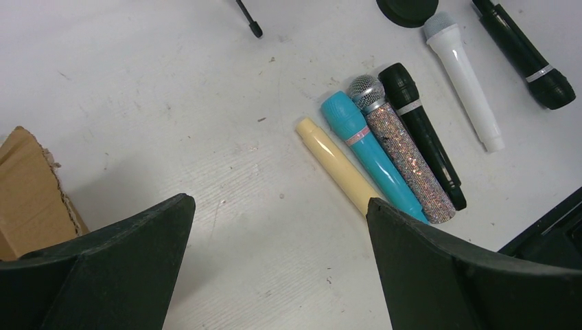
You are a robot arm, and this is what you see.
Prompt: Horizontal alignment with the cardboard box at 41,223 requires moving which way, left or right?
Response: left

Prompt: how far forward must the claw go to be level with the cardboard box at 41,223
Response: 0.021 meters

